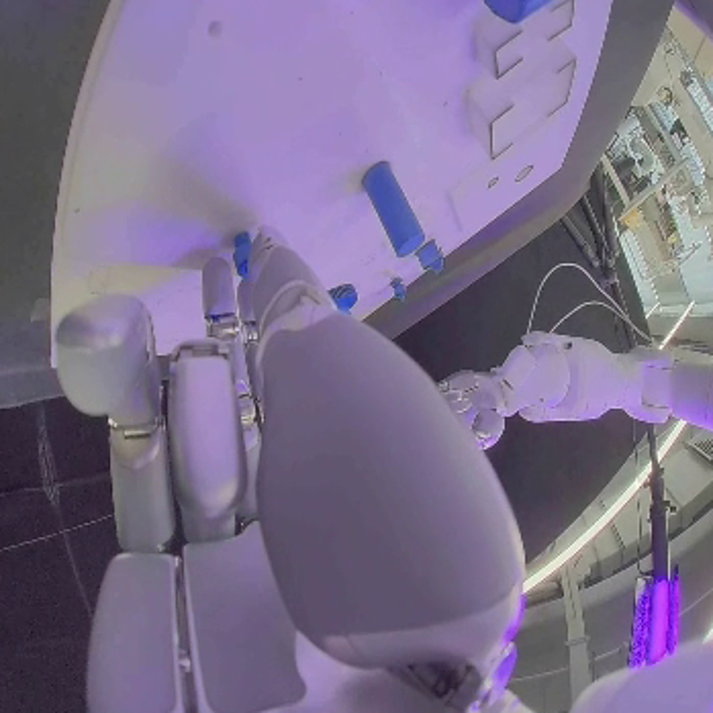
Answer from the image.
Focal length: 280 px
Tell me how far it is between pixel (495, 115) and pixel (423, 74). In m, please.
It's about 0.047 metres.
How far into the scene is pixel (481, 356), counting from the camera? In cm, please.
The depth is 76.4 centimetres.
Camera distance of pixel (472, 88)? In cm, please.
11.9 centimetres from the camera.
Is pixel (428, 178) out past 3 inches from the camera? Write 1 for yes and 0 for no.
1
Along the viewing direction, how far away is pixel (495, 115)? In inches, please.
It's roughly 4.7 inches from the lens.
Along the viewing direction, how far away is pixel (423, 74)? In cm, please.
Roughly 10.2 centimetres.
